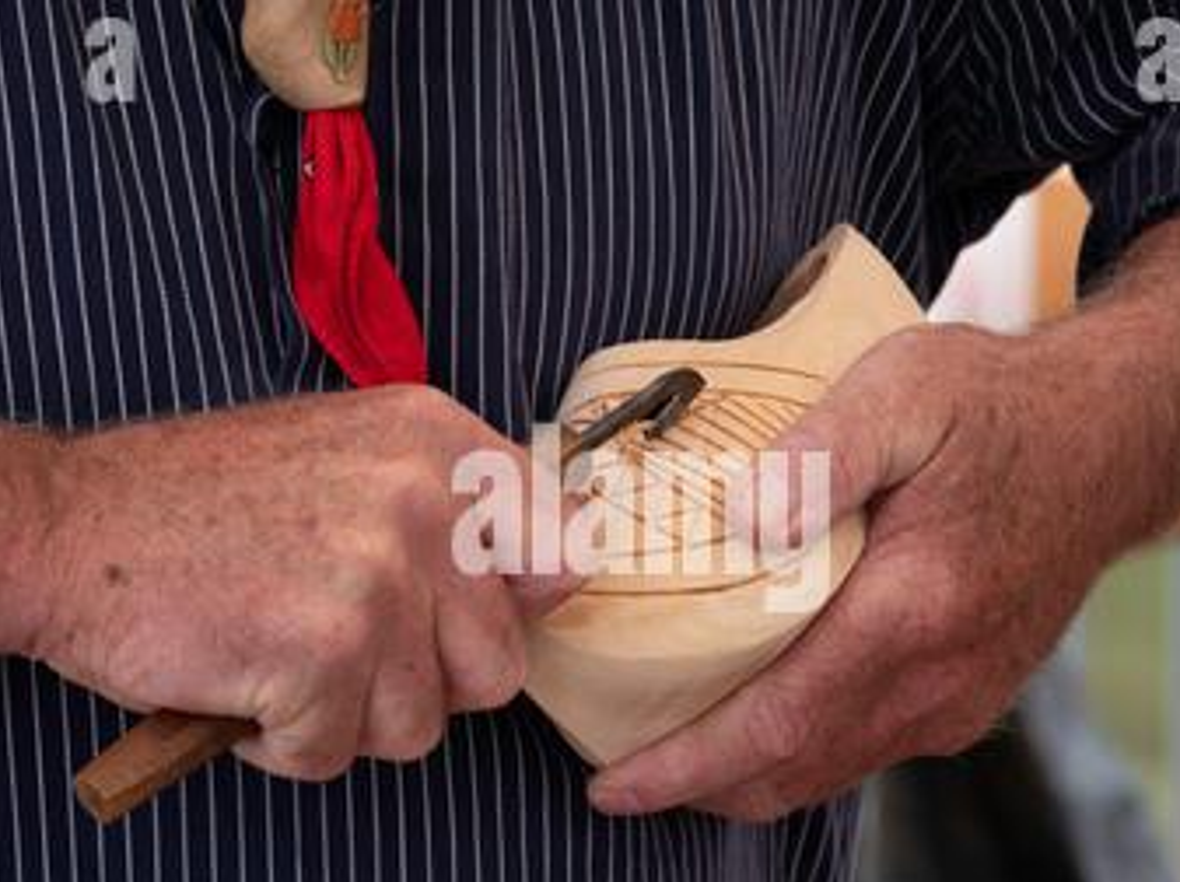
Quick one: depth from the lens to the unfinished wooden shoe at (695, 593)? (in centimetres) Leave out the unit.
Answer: 133.6
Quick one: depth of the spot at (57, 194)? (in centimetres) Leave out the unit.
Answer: 133.2
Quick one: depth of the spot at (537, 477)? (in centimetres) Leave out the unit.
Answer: 129.3
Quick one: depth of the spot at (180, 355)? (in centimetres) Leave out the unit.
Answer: 135.1
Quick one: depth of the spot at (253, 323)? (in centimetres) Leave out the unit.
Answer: 137.0
